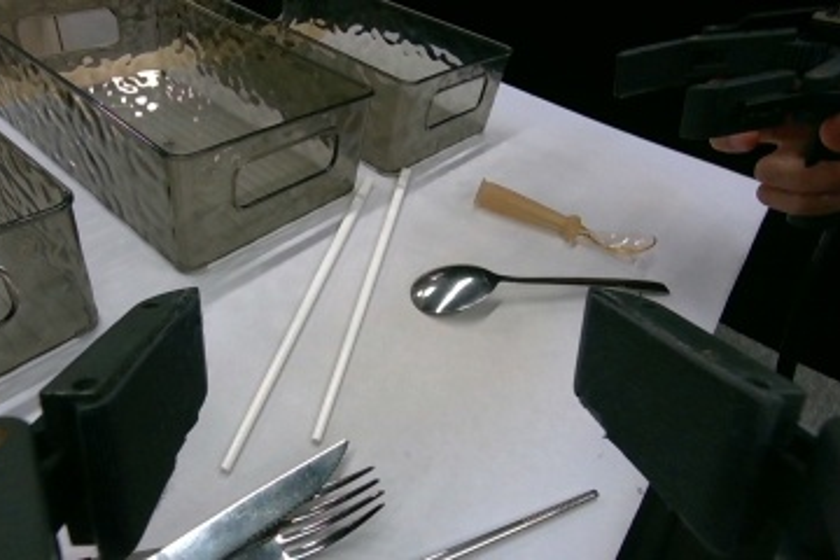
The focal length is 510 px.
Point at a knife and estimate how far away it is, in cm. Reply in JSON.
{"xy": [257, 512], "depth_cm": 19.3}
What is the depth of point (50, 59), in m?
0.409
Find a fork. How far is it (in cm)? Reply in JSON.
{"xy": [332, 514], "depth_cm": 20.3}
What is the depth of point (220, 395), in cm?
23.7
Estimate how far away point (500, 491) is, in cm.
22.1
